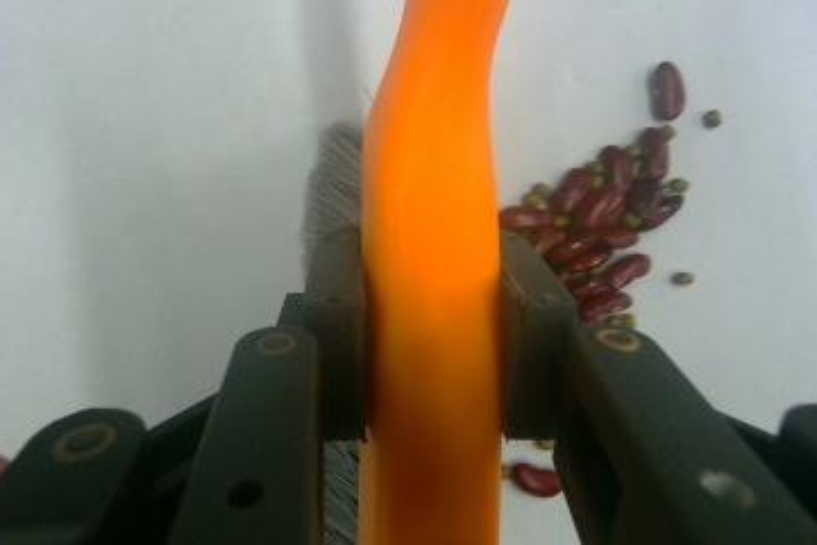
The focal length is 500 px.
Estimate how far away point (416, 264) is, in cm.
8.2
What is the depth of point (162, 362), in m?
0.14
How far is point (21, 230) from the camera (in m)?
0.14
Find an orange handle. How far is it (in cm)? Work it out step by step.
Position in the image: (430, 223)
Opposite edges: (369, 271), (498, 273)
Size in pixels = √((498 - 369)² + (273 - 271)²) = 129 px
Actual size ≈ 2.2 cm
Depth = focal length × actual size / size in pixels = 500 × 2.2 / 129 = 8.5 cm
